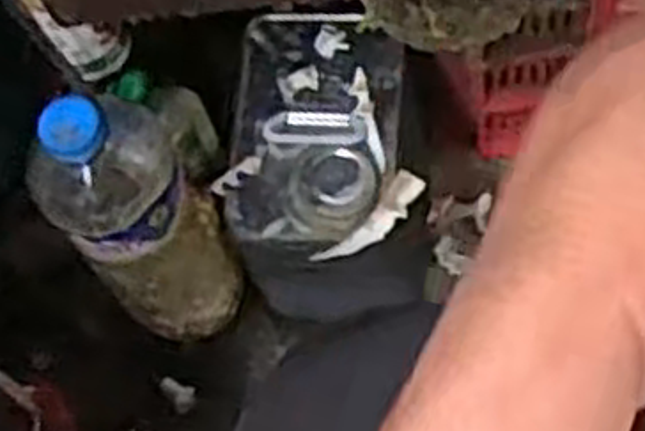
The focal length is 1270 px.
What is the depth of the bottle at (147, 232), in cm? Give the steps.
Opposite edges: (58, 96), (204, 338)
Physical size ~ 16.2 cm
Size in the image = sqrt((204 - 58)**2 + (338 - 96)**2) = 283 px
Depth = focal length * physical size / size in the image = 1270 * 16.2 / 283 = 72.7 cm
